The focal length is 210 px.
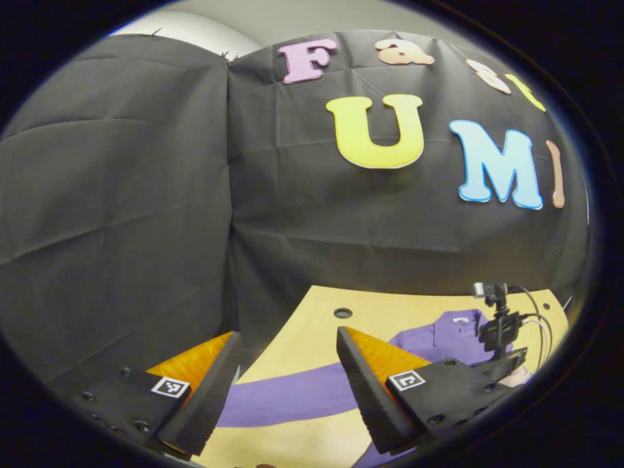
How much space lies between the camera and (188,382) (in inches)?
2.46

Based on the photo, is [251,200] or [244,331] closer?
[251,200]

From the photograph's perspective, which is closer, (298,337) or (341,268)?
(298,337)

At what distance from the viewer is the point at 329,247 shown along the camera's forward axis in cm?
79.9

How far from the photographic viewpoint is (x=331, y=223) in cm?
78.9

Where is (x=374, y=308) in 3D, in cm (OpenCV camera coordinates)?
(21.2, 27.2, 62.2)

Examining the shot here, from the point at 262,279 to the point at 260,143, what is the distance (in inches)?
29.19

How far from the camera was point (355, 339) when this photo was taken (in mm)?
126

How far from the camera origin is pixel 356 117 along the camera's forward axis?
70.3cm

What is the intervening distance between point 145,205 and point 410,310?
3.356 ft

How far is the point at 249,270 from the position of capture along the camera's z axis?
0.980m

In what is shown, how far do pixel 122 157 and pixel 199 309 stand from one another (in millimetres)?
813

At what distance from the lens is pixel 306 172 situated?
2.651 ft

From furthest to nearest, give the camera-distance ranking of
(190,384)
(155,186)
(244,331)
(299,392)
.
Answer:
(244,331) > (155,186) > (299,392) > (190,384)

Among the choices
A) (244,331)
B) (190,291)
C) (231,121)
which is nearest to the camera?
(190,291)

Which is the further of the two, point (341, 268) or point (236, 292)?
point (236, 292)

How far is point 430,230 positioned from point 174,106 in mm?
1196

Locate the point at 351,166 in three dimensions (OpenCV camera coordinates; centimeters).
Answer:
(15.5, -28.3, 73.1)

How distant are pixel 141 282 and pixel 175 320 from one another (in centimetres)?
25.4

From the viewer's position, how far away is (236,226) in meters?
0.982

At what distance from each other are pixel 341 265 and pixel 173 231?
0.689m

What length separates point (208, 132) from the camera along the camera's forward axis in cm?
82.1

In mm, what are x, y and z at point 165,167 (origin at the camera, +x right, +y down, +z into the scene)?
(-576, -314, 643)
